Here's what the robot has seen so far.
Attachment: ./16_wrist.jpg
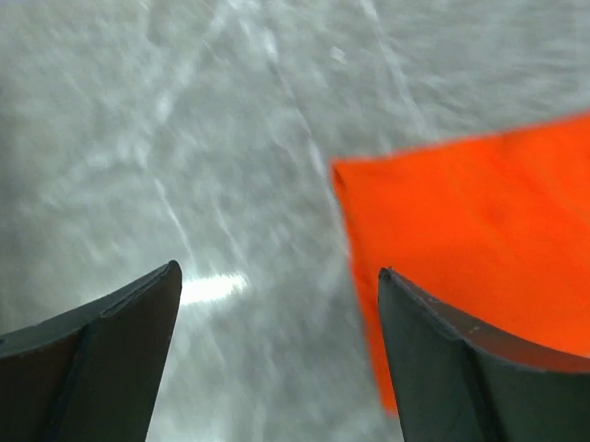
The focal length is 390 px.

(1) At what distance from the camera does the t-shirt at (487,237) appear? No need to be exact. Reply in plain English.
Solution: From the viewpoint of this photo, the t-shirt at (487,237) is 0.32 meters away.
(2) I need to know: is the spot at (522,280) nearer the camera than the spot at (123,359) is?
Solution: no
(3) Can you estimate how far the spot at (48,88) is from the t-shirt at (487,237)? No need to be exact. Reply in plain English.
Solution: The Euclidean distance from the t-shirt at (487,237) to the spot at (48,88) measures 0.38 meters.
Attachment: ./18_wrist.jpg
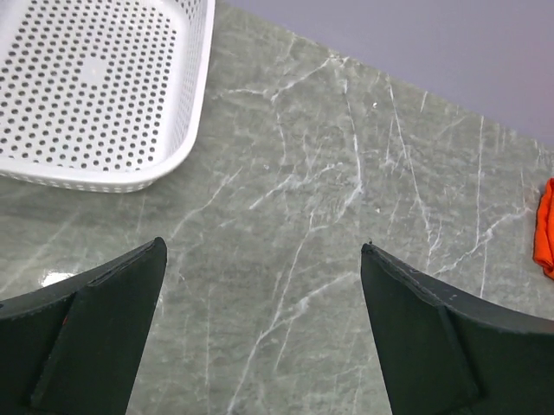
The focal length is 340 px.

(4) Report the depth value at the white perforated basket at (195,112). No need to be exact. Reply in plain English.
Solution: Measured from the camera, the white perforated basket at (195,112) is 0.33 meters away.
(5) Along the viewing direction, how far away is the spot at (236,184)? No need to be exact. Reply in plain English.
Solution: By my estimate, the spot at (236,184) is 0.42 meters from the camera.
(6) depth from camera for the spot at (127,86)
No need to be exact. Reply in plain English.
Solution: From the viewpoint of this photo, the spot at (127,86) is 0.40 meters away.
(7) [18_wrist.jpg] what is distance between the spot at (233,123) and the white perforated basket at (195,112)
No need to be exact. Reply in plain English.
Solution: The vector from the spot at (233,123) to the white perforated basket at (195,112) has a length of 0.13 meters.
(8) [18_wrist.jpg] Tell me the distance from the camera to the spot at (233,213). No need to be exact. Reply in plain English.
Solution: The range from the camera to the spot at (233,213) is 0.41 meters.
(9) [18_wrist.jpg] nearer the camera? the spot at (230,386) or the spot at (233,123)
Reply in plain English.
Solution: Of the spot at (230,386) and the spot at (233,123), the lower depth value goes to the spot at (230,386).
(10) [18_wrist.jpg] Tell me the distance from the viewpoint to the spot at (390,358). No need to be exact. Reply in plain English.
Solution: From where the picture was taken, the spot at (390,358) is about 0.11 meters away.
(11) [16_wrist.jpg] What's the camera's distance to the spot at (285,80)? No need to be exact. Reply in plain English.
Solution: The spot at (285,80) sits 0.34 meters from the camera.
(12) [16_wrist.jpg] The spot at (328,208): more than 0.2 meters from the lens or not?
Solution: yes
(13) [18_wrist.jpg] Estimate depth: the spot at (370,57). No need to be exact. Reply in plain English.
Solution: The spot at (370,57) lies at roughly 0.60 meters from the camera.
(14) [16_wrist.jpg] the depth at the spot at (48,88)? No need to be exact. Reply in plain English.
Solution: Seen from the camera, the spot at (48,88) lies at a depth of 0.32 meters.
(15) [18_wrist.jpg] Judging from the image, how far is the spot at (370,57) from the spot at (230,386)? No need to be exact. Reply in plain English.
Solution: The 3D distance between the spot at (370,57) and the spot at (230,386) comes to 0.56 meters.
